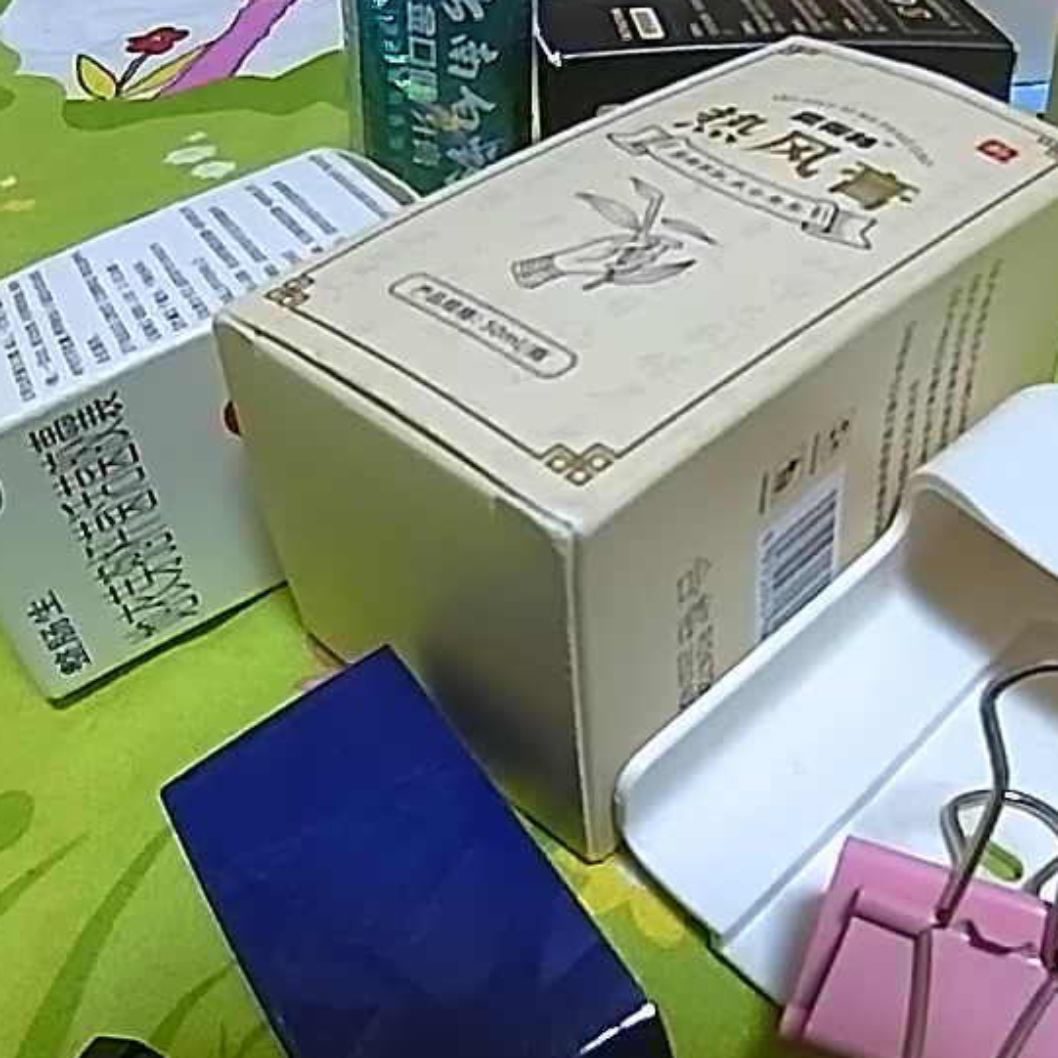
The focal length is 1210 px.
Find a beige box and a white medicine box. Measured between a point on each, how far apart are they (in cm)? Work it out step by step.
Beige box: at (671, 331), depth ~ 10.6 cm
White medicine box: at (104, 429), depth ~ 12.2 cm
Difference in the image plane ~ 6.4 cm
Depth difference = 12.2 - 10.6 = 1.6 cm
Total distance = sqrt(difference in the image plane**2 + depth difference**2) = sqrt(6.4**2 + 1.6**2) = 6.6 cm
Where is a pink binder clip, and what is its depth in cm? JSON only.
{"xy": [974, 1015], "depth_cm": 10.4}
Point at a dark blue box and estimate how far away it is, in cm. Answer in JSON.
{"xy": [417, 937], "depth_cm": 9.9}
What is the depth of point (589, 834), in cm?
12.5
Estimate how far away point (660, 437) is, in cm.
9.8
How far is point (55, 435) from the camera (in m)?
0.119
